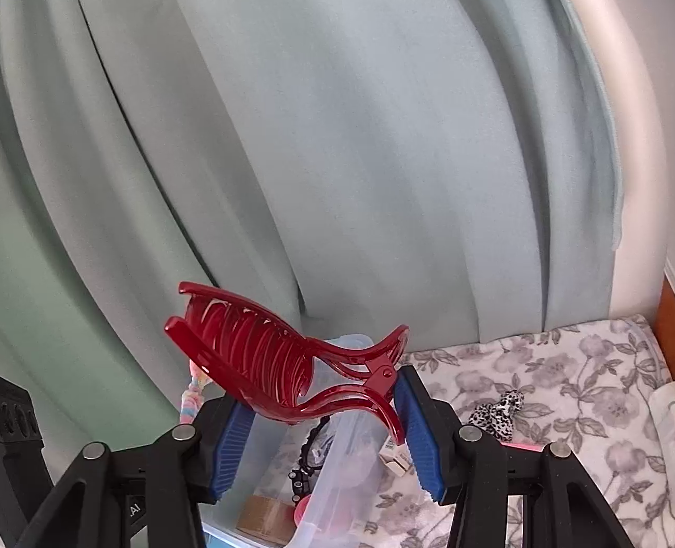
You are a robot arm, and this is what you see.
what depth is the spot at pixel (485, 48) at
The spot at pixel (485, 48) lies at roughly 23.2 centimetres from the camera.
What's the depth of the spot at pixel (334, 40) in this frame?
Seen from the camera, the spot at pixel (334, 40) lies at a depth of 27.3 centimetres.
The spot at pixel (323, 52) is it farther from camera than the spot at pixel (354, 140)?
no
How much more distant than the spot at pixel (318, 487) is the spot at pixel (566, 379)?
The additional distance from the camera to the spot at pixel (566, 379), beyond the spot at pixel (318, 487), is 11.3 centimetres.
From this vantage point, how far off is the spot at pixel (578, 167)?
The scene depth at the spot at pixel (578, 167) is 26.8 centimetres.
